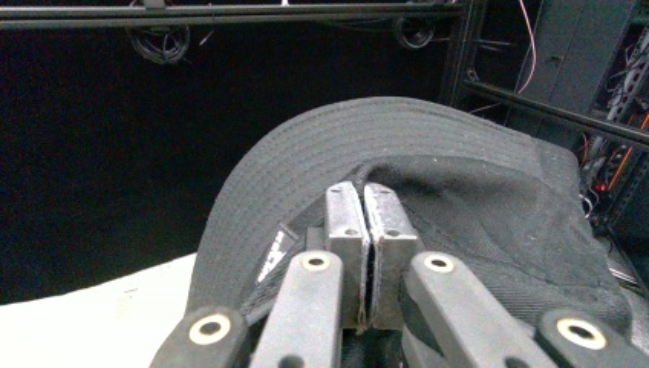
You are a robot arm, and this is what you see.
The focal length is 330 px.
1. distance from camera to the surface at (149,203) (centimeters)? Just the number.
110.2
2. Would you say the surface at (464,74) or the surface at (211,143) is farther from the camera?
surface at (464,74)
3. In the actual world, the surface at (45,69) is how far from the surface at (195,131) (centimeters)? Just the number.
38.5
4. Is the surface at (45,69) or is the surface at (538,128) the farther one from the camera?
surface at (538,128)
